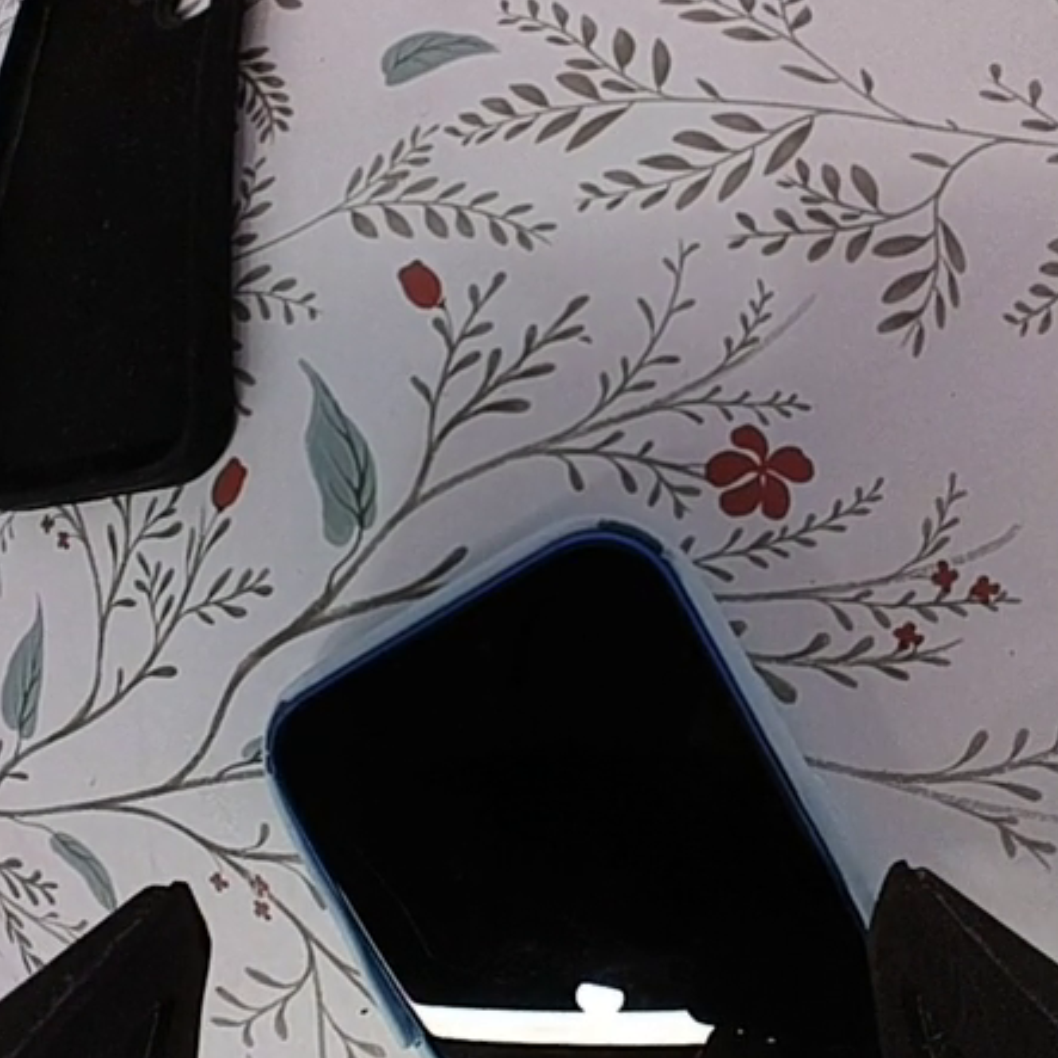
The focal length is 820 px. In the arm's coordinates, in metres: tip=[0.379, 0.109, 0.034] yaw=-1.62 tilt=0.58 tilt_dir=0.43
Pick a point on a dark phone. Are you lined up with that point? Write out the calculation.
Dark phone: pixel (538, 794)
Spot straight below the gripper: (563, 898)
Offset right in the picture: about -0.003 m
Offset up in the picture: about 0.016 m
Picture right, in the arm's axes = (cos(yaw), sin(yaw)) = (cos(-1.62), sin(-1.62)) = (-0.049, -0.999)
Picture up, in the arm's axes = (-sin(yaw), cos(yaw)) = (0.999, -0.049)
Move = offset right * picture right + offset up * picture up = -0.003 * (-0.049, -0.999) + 0.016 * (0.999, -0.049) = (0.016, 0.002) m
Target = tip + move = (0.379, 0.109) + (0.016, 0.002) = (0.395, 0.111) m
Length of the move = sqrt(0.016^2 + 0.002^2) = 0.016 m
Lined up (within 0.02 m)? 0.016 < 0.02, so yes
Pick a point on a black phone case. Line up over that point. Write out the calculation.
Black phone case: pixel (99, 335)
Spot straight below the gripper: (563, 898)
Offset right in the picture: about -0.097 m
Offset up in the picture: about 0.096 m
Picture right, in the arm's axes = (cos(yaw), sin(yaw)) = (cos(-1.62), sin(-1.62)) = (-0.049, -0.999)
Picture up, in the arm's axes = (-sin(yaw), cos(yaw)) = (0.999, -0.049)
Move = offset right * picture right + offset up * picture up = -0.097 * (-0.049, -0.999) + 0.096 * (0.999, -0.049) = (0.101, 0.092) m
Target = tip + move = (0.379, 0.109) + (0.101, 0.092) = (0.480, 0.201) m
Length of the move = sqrt(0.101^2 + 0.092^2) = 0.137 m
Lined up before the move (within 0.02 m)? 0.137 >= 0.02, so no
